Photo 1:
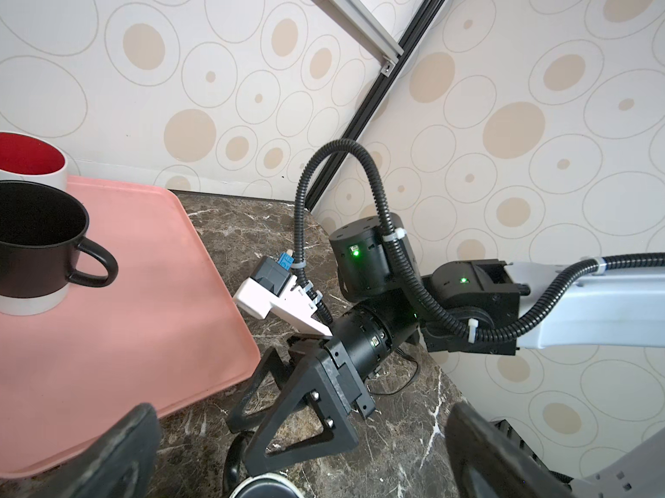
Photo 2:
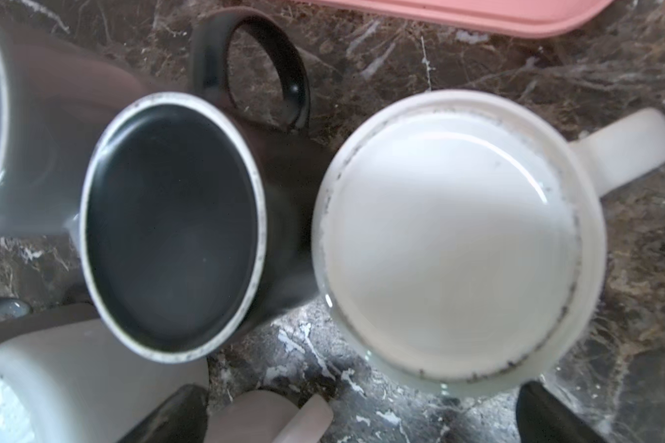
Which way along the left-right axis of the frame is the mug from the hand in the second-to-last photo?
Left
